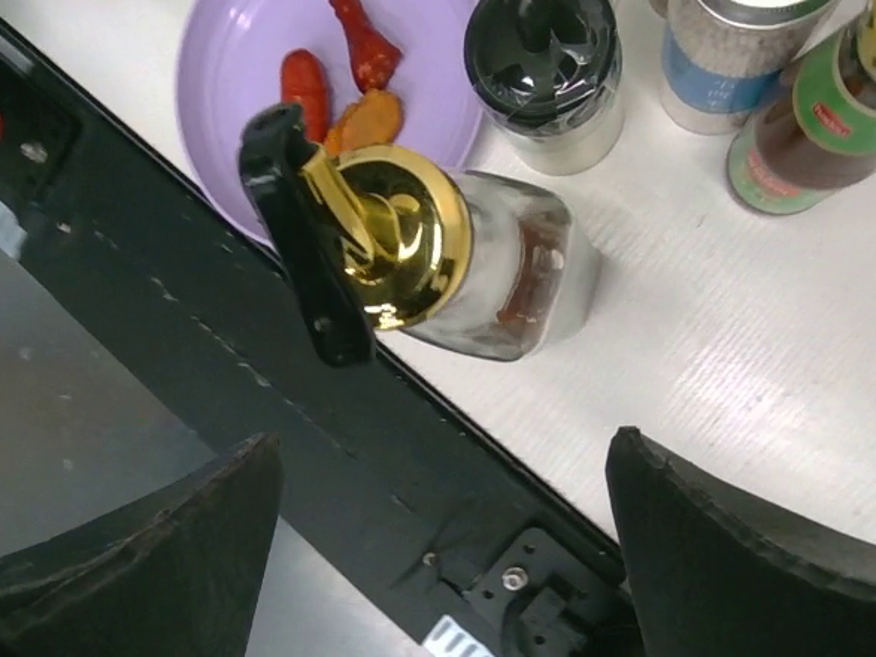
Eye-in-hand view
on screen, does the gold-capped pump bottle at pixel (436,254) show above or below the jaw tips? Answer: Above.
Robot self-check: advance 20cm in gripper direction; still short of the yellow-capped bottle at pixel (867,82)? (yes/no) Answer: No.
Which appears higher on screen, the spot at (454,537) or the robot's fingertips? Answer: The robot's fingertips.
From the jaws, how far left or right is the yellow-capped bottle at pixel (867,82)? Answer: Right 11.5cm.
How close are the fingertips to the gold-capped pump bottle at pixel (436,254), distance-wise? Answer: Approx. 4.9cm.
